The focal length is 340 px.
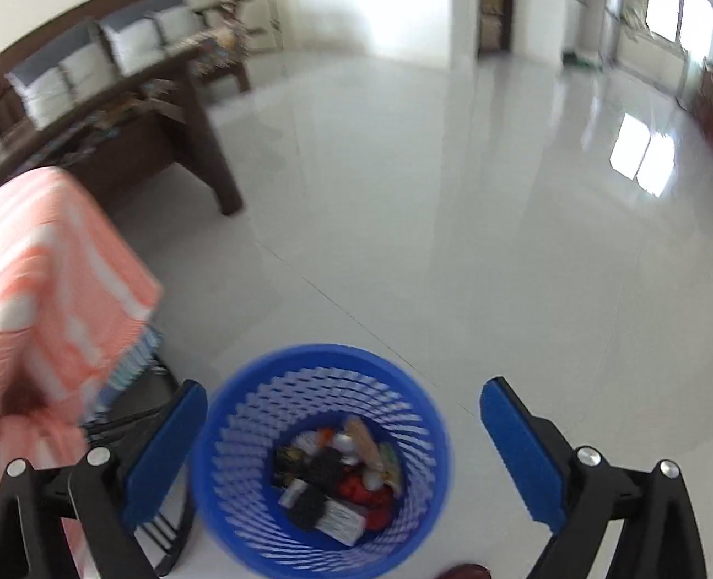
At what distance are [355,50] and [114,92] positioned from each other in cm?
219.4

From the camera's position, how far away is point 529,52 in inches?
87.64

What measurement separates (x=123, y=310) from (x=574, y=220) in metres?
1.091

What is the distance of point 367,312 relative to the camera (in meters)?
0.670

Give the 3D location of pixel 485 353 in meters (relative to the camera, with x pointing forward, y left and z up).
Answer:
(0.603, -0.245, -0.120)

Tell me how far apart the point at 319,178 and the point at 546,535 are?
1031mm

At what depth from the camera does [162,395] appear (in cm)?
54.2

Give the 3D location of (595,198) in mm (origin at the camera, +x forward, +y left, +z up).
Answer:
(921, -819, 311)

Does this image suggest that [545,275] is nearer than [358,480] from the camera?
No

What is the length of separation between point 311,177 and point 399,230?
346mm

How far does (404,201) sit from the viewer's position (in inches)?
34.95

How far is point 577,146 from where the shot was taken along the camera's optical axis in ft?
3.805

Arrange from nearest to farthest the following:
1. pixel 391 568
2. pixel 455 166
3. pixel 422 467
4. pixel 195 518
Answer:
pixel 391 568
pixel 422 467
pixel 195 518
pixel 455 166

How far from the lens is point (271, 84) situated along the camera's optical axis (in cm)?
168.0

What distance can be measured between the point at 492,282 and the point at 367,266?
28.0cm

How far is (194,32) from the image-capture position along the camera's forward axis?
1.446 meters

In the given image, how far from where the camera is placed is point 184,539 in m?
0.382

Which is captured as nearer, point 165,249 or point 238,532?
point 238,532

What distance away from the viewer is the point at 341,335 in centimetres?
64.1

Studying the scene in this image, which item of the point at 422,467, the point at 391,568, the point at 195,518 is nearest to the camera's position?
the point at 391,568

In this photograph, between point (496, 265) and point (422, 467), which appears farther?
point (496, 265)

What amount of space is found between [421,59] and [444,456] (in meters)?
2.309

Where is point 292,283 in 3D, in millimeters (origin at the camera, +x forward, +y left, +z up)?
(721, 138, 12)
